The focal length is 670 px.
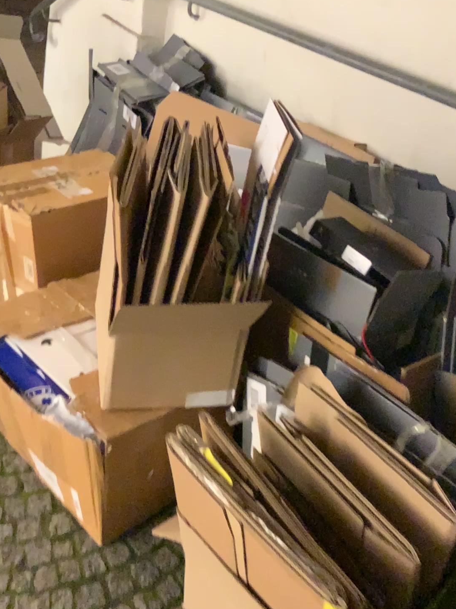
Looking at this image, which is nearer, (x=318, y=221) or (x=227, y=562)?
(x=227, y=562)

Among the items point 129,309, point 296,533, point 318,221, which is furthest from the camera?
point 318,221

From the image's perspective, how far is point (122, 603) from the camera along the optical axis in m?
1.40

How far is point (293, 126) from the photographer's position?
123 cm

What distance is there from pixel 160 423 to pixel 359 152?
998mm

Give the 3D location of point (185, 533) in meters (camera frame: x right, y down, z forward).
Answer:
(-0.08, 0.42, 1.23)

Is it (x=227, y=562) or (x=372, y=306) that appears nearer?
(x=227, y=562)

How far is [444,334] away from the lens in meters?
1.43

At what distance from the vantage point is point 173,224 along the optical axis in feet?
4.05

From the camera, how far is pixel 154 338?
1.31 m

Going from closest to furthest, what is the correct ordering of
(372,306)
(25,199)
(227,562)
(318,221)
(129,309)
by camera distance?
(227,562)
(129,309)
(372,306)
(318,221)
(25,199)

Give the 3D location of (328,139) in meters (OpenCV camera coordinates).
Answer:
(0.31, -0.50, 2.06)

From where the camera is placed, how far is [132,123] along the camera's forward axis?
1.72 m

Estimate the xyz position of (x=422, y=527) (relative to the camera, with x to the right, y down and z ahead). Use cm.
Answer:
(32, 37, 109)

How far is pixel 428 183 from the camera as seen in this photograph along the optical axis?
1483 millimetres

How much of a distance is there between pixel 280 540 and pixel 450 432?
60 centimetres

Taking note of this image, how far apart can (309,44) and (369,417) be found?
50.0 inches

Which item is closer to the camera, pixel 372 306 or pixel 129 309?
pixel 129 309

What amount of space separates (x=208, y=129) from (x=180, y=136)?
0.16 meters

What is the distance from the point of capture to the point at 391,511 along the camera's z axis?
1167 millimetres

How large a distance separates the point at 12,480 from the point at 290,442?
820mm

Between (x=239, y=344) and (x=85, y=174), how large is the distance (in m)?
0.62

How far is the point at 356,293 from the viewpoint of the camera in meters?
1.37
